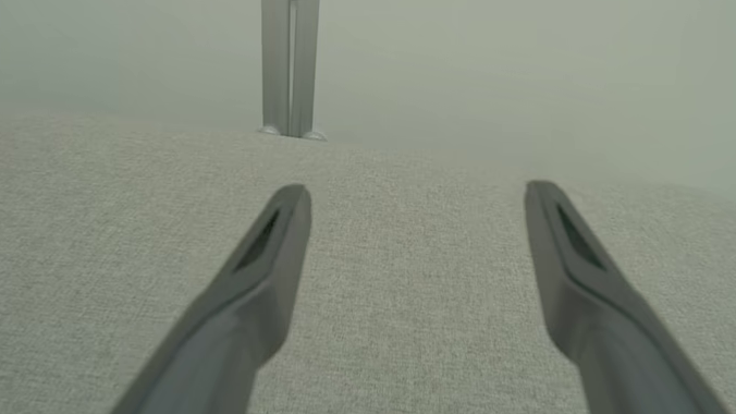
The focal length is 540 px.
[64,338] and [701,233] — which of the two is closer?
[64,338]

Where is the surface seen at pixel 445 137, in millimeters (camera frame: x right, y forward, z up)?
(116, 790, 103)

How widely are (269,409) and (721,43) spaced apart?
2.433 ft

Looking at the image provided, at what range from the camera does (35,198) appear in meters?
0.36

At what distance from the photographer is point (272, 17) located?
72.4 centimetres

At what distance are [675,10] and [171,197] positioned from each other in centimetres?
66.1

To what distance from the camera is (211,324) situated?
0.260ft

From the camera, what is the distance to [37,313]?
0.905 feet

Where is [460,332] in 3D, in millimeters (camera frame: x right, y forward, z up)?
(49, 292, -67)

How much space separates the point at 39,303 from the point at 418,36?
56.9 cm

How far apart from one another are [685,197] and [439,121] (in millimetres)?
372

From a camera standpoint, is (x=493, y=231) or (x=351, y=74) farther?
(x=351, y=74)

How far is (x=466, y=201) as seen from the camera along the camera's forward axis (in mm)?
414

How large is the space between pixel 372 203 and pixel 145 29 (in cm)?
53.8

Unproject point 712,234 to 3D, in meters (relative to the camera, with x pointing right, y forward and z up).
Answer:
(0.279, 0.423, -0.023)

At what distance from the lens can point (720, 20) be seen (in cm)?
66.2

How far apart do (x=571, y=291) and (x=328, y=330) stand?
21.5 cm

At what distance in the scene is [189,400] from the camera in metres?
0.07

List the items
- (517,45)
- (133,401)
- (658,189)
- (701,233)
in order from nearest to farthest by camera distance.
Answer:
(133,401) < (701,233) < (658,189) < (517,45)

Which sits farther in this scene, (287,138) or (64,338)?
(287,138)

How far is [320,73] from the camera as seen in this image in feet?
2.49

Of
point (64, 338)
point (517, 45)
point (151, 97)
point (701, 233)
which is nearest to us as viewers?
point (64, 338)

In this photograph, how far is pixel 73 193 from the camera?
0.36 m
